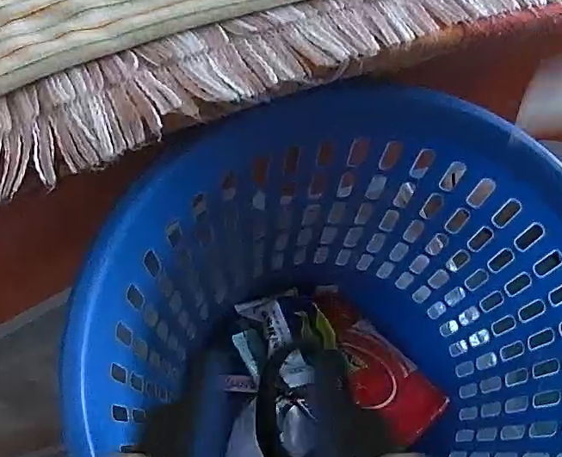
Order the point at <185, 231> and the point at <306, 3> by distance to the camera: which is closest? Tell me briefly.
The point at <306, 3>, by the look of it.
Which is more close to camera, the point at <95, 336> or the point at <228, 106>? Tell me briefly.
the point at <228, 106>
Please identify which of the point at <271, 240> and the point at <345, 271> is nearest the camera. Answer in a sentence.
The closer one is the point at <271, 240>.
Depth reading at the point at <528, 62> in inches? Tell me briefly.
Depth: 9.5 inches.
